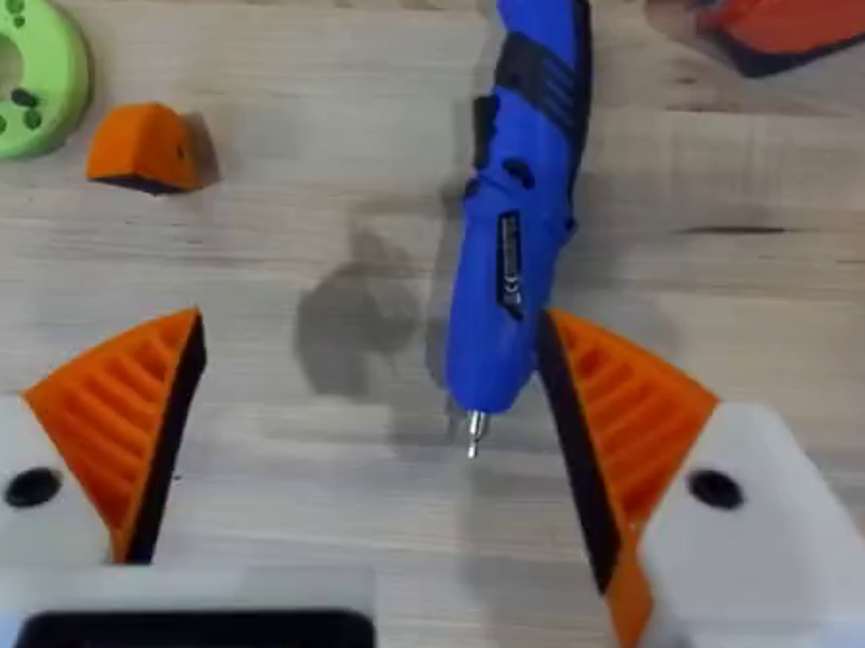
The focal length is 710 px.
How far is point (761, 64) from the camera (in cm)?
34.5
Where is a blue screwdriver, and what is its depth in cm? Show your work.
Location: (531, 116)
Edges: (464, 213), (573, 227)
Size in the image = √((573 - 464)² + (227 - 213)²) = 110 px
Physical size ≈ 5.2 cm
Distance from the camera = focal length × physical size / size in the image = 710 × 5.2 / 110 = 33.6 cm
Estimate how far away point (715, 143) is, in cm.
35.5
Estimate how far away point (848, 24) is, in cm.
30.1
